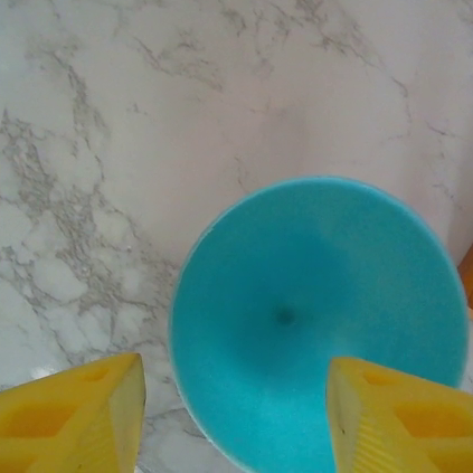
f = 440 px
How far laterally do the gripper fingers have to travel to be aligned with the bowl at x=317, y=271?
25 mm to the right

Along the gripper's pointing direction, how far is the fingertip plane from the bowl?
46 mm

